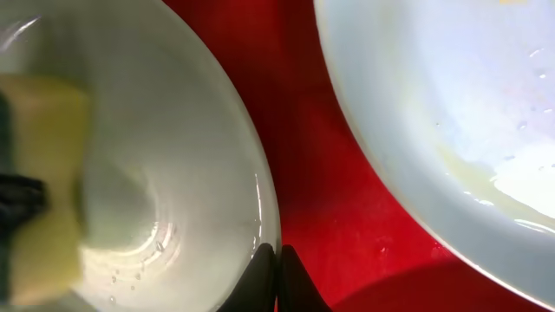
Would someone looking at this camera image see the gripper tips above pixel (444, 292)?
yes
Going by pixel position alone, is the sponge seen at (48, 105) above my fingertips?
yes
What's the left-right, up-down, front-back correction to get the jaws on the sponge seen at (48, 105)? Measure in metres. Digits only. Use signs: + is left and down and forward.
0.089, -0.043, 0.036
